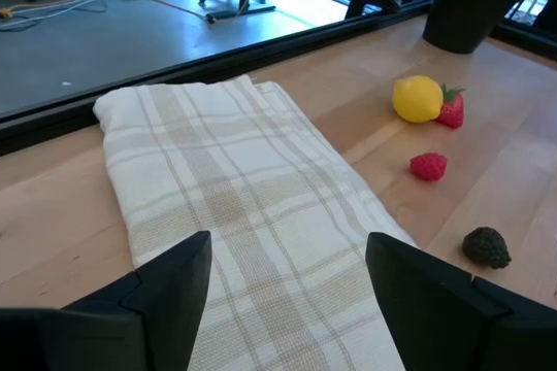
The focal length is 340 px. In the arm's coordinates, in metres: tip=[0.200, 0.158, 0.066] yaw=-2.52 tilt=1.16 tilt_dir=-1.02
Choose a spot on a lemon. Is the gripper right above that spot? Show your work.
Lemon: pixel (417, 98)
Spot straight below the gripper: (247, 337)
Error right in the image ≈ 0.161 m
Error up in the image ≈ 0.230 m
Image right, in the arm's axes = (cos(yaw), sin(yaw)) = (cos(-2.52), sin(-2.52)) = (-0.813, -0.582)
Image up, in the arm's axes = (-sin(yaw), cos(yaw)) = (0.582, -0.813)
Move = error right * image right + error up * image up = 0.161 * (-0.813, -0.582) + 0.230 * (0.582, -0.813) = (0.003, -0.281) m
New position = tip + move = (0.200, 0.158) + (0.003, -0.281) = (0.203, -0.123) m
Distance to move = sqrt(0.003^2 + (-0.281)^2) = 0.281 m
Lined up (within 0.02 m)? 0.281 >= 0.02, so no
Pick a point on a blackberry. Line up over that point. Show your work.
Blackberry: pixel (486, 247)
Spot straight below the gripper: (247, 337)
Error right in the image ≈ 0.162 m
Error up in the image ≈ 0.068 m
Image right, in the arm's axes = (cos(yaw), sin(yaw)) = (cos(-2.52), sin(-2.52)) = (-0.813, -0.582)
Image up, in the arm's axes = (-sin(yaw), cos(yaw)) = (0.582, -0.813)
Move = error right * image right + error up * image up = 0.162 * (-0.813, -0.582) + 0.068 * (0.582, -0.813) = (-0.092, -0.150) m
New position = tip + move = (0.200, 0.158) + (-0.092, -0.150) = (0.108, 0.008) m
Distance to move = sqrt((-0.092)^2 + (-0.150)^2) = 0.176 m
Lined up before the move (within 0.02 m)? 0.176 >= 0.02, so no
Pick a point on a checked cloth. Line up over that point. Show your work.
Checked cloth: pixel (227, 186)
Spot straight below the gripper: (247, 337)
Error right in the image ≈ -0.016 m
Error up in the image ≈ 0.098 m
Image right, in the arm's axes = (cos(yaw), sin(yaw)) = (cos(-2.52), sin(-2.52)) = (-0.813, -0.582)
Image up, in the arm's axes = (-sin(yaw), cos(yaw)) = (0.582, -0.813)
Move = error right * image right + error up * image up = -0.016 * (-0.813, -0.582) + 0.098 * (0.582, -0.813) = (0.070, -0.070) m
New position = tip + move = (0.200, 0.158) + (0.070, -0.070) = (0.270, 0.088) m
Distance to move = sqrt(0.070^2 + (-0.070)^2) = 0.099 m
Lined up before the move (within 0.02 m)? 0.099 >= 0.02, so no
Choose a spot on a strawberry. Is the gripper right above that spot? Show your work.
Strawberry: pixel (451, 108)
Spot straight below the gripper: (247, 337)
Error right in the image ≈ 0.204 m
Error up in the image ≈ 0.233 m
Image right, in the arm's axes = (cos(yaw), sin(yaw)) = (cos(-2.52), sin(-2.52)) = (-0.813, -0.582)
Image up, in the arm's axes = (-sin(yaw), cos(yaw)) = (0.582, -0.813)
Move = error right * image right + error up * image up = 0.204 * (-0.813, -0.582) + 0.233 * (0.582, -0.813) = (-0.030, -0.308) m
New position = tip + move = (0.200, 0.158) + (-0.030, -0.308) = (0.170, -0.150) m
Distance to move = sqrt((-0.030)^2 + (-0.308)^2) = 0.309 m
Lined up (within 0.02 m)? 0.309 >= 0.02, so no
